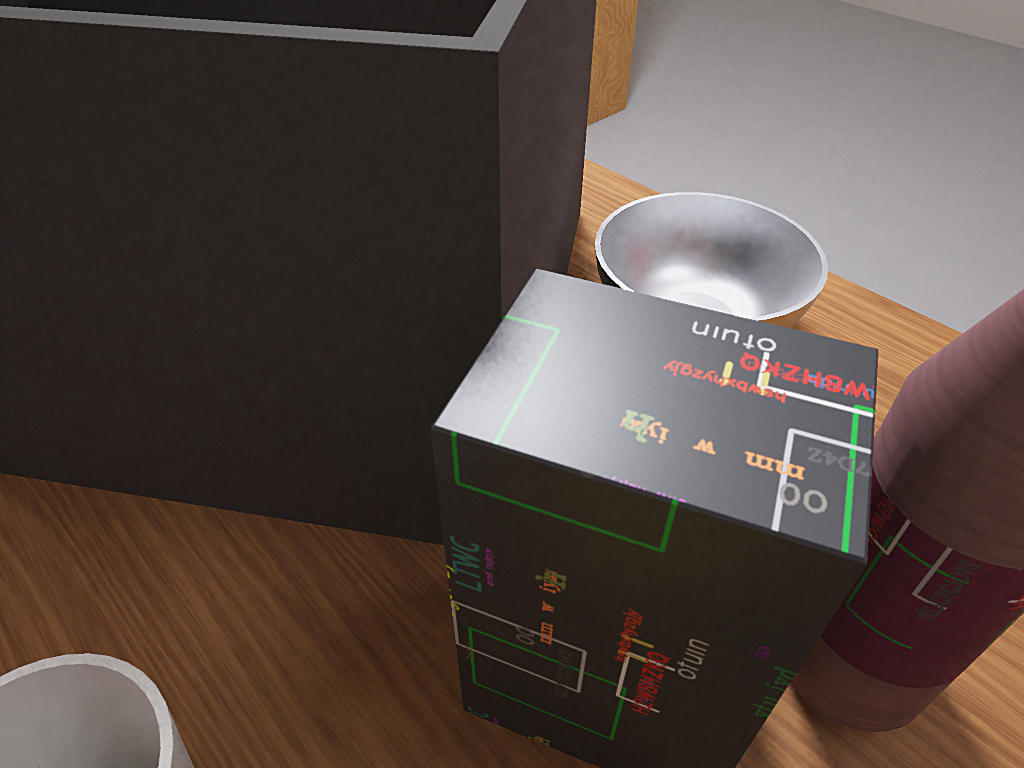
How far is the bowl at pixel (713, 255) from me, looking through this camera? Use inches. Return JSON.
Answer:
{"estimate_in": 18.2}
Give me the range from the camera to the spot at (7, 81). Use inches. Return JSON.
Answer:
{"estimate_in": 7.9}
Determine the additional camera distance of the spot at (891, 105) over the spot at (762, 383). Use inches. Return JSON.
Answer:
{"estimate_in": 81.3}
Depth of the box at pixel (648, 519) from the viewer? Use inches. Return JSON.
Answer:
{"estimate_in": 6.0}
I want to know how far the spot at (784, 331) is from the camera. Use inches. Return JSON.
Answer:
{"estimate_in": 7.3}
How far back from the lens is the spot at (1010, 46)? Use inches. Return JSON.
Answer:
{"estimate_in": 102.5}
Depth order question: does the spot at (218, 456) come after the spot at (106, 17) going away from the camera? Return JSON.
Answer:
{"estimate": true}
